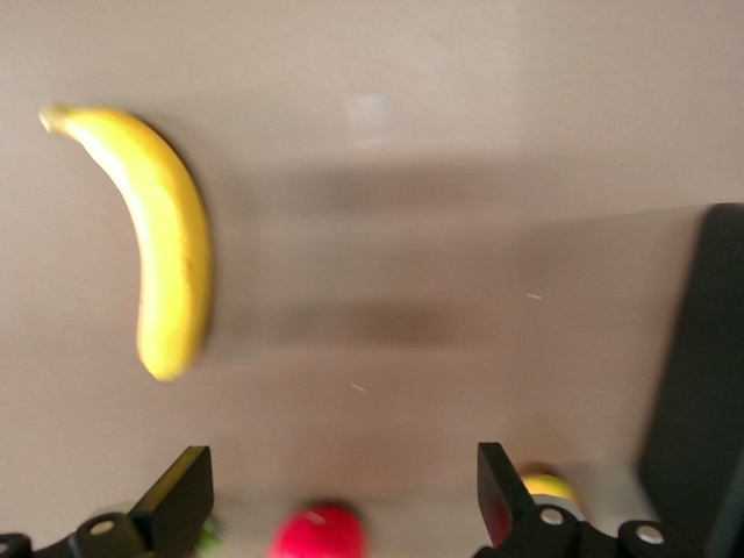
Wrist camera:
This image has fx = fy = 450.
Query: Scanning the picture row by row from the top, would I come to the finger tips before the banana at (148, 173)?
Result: No.
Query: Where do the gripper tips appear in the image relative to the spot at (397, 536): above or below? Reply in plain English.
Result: In the image, the gripper tips are above the spot at (397, 536).
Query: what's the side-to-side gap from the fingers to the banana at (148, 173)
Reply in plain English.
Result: The lateral move that lines the hand up with the banana is 126 millimetres to the left.
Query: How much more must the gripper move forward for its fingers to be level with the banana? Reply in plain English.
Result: Counting only the direction the gripper points, the banana is ahead of the jaw tips by 115 millimetres.
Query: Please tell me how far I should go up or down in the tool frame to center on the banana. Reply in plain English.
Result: Looking through the wrist camera, the vertical separation between the gripper's forward line and the banana is 119 millimetres up.
